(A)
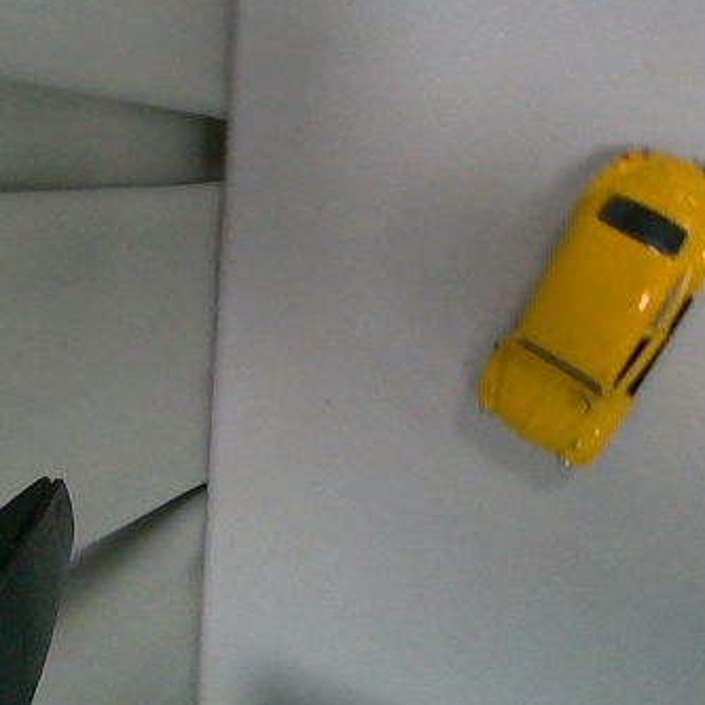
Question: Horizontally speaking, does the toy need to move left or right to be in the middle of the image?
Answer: Left.

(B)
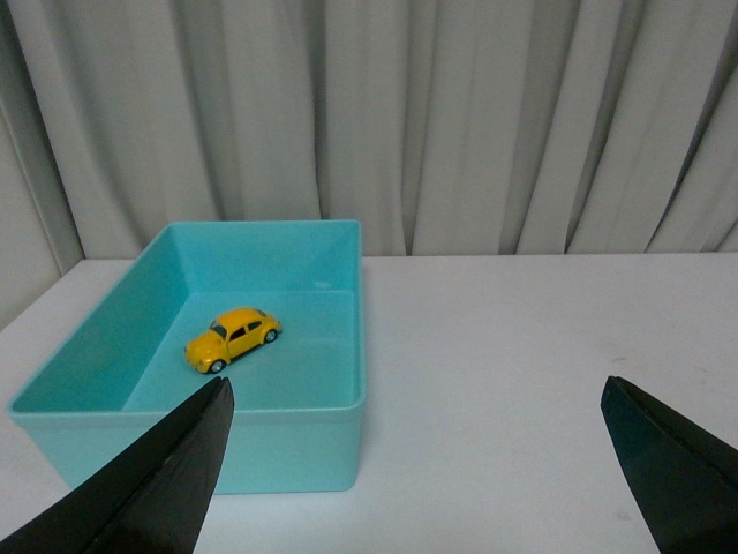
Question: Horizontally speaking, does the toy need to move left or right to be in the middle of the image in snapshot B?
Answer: Right.

